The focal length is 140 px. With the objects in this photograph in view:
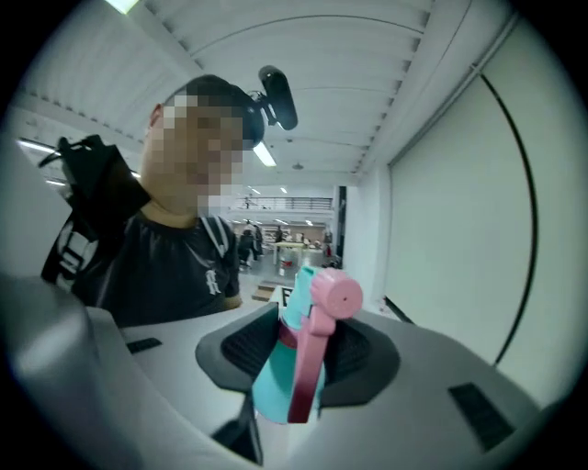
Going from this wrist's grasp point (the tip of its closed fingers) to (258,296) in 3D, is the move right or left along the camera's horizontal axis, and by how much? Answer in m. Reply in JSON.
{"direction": "left", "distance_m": 0.801}

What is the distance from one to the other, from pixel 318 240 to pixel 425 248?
5.226 meters

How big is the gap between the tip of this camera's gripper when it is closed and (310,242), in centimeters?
632.3

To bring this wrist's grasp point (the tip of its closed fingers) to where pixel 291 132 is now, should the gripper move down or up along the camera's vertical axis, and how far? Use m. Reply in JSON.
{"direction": "up", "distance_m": 1.603}

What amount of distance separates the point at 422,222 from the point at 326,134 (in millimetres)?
1756

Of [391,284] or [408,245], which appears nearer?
[408,245]

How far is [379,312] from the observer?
1676mm

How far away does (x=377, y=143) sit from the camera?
1635 millimetres

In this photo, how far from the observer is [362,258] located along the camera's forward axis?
99.97 inches

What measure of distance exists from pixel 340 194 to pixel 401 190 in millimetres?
4402

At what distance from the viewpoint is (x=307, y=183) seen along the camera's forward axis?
3.192 meters

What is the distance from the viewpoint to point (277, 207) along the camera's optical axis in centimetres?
618.3

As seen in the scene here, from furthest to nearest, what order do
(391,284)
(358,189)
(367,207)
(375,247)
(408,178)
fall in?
(358,189) → (367,207) → (375,247) → (391,284) → (408,178)

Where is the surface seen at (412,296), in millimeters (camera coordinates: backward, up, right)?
(-1189, -686, 1270)

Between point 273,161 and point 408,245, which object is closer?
point 408,245

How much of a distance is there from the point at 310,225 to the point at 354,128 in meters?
4.865

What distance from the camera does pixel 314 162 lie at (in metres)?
2.648

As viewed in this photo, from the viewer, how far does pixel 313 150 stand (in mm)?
2234

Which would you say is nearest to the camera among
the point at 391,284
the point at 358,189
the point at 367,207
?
the point at 391,284

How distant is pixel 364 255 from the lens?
2441mm

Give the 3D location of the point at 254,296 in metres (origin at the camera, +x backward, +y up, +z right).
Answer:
(-2.688, -1.281, -0.895)

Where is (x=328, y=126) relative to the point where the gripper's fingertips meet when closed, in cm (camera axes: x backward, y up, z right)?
(-151.2, 157.5, 43.5)

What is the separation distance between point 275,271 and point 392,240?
11.204ft

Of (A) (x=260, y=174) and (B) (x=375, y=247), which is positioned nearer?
(B) (x=375, y=247)

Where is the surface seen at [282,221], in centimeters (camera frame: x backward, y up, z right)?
(-616.5, 59.7, -68.5)

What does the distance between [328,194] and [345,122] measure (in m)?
4.519

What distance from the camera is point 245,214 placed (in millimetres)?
5762
